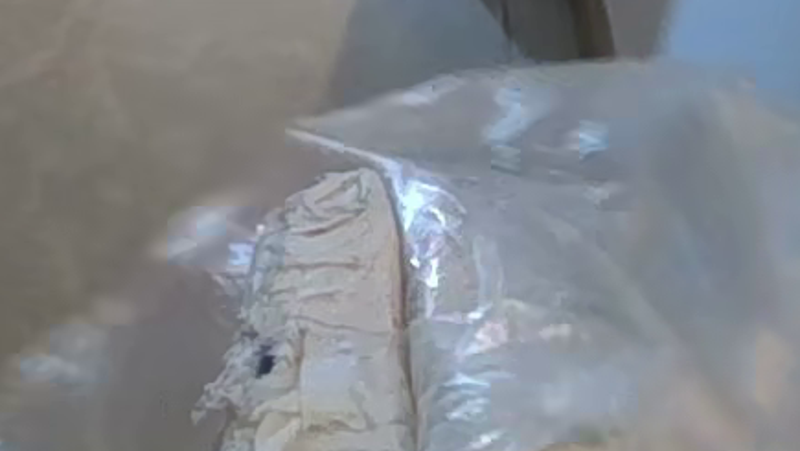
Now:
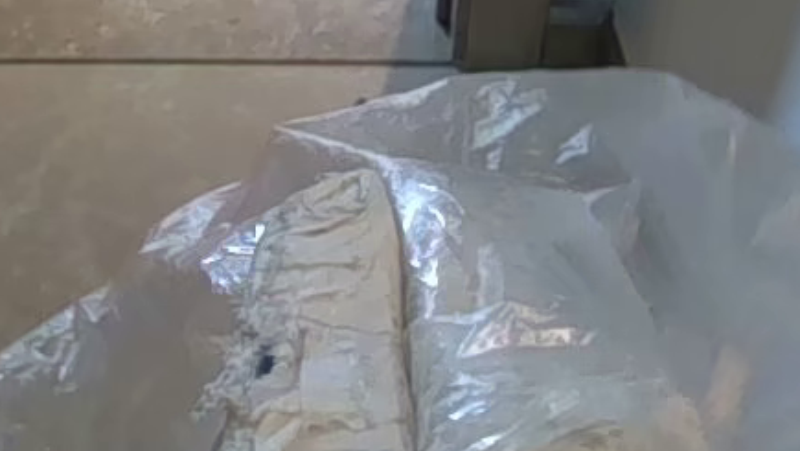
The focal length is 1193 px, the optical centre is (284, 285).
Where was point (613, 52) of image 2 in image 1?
out of view
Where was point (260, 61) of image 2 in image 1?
out of view
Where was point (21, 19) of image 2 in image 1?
out of view
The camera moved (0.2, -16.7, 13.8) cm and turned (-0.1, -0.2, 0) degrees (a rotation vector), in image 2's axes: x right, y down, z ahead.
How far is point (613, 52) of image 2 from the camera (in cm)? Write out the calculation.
Same point in image 1: out of view, so can't triangulate
Depth by eye: about 109.6 cm
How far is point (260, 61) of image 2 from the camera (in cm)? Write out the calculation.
Same point in image 1: out of view, so can't triangulate
Depth by eye: about 118.3 cm
